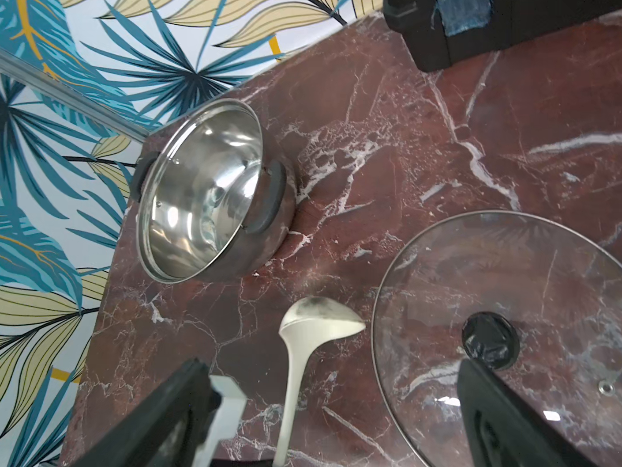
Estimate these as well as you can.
Operator: Report the distance the black knob lies ahead of the fingertips along the gripper's heading. (Unit: centimeters) Leave out the unit.
Robot: 11.3
Operator: Is the lid near [500, 287] less than 60 cm from where the fingers end?
Robot: Yes.
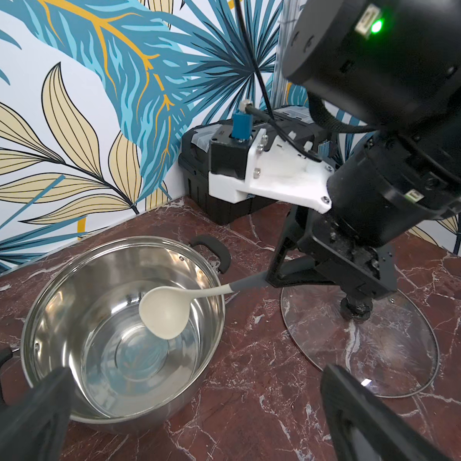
Operator: Report the distance the spoon lies ahead of the fingertips along the gripper's heading. (Unit: centimeters) Leave out the unit.
Robot: 23.2
Operator: Is the pot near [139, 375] less than 60 cm from where the fingers end?
Robot: Yes.
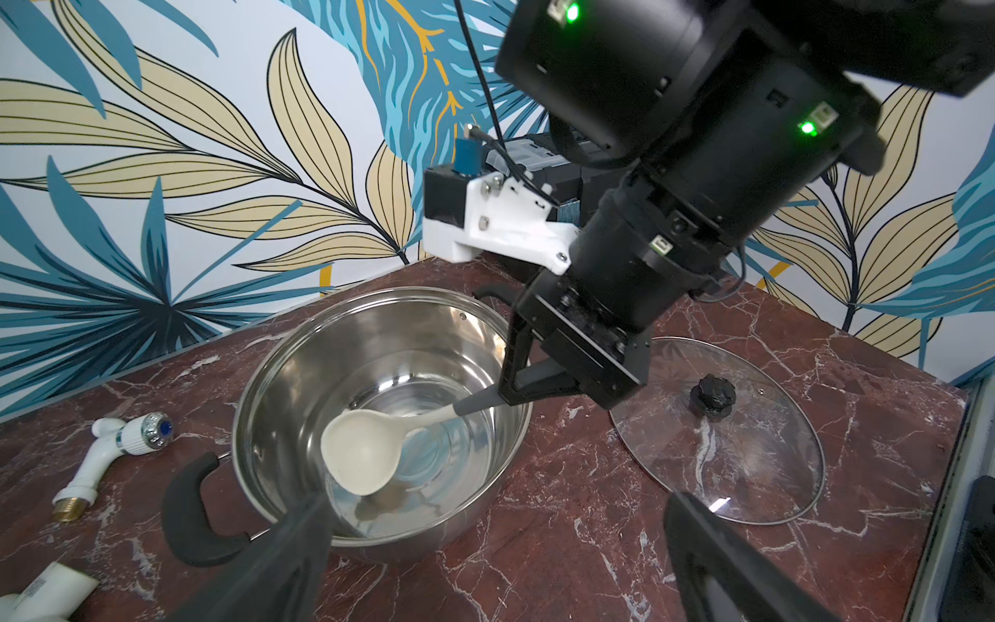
Operator: Report the distance the black knob lies ahead of the fingertips along the gripper's heading. (Unit: centimeters) Leave out the unit.
Robot: 25.9
Operator: Is the steel pot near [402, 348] less than 20 cm from where the fingers end?
Robot: No.
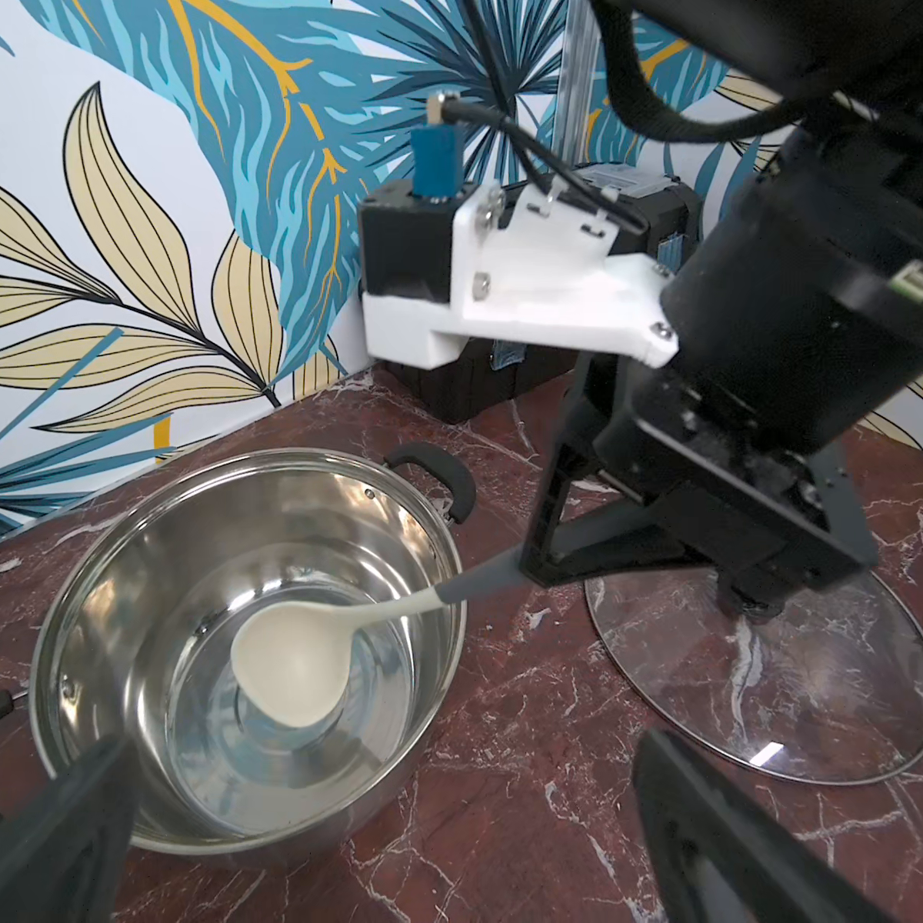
Operator: Report the distance the spoon lies ahead of the fingertips along the gripper's heading. (Unit: centimeters) Leave out the unit.
Robot: 18.1
